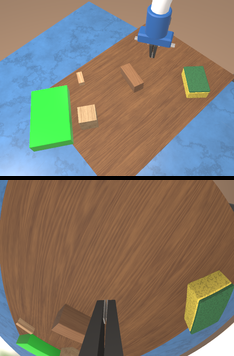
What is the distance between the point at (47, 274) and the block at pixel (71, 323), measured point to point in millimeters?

74 millimetres

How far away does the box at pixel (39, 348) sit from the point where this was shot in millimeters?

223 millimetres

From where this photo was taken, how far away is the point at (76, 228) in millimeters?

103 millimetres

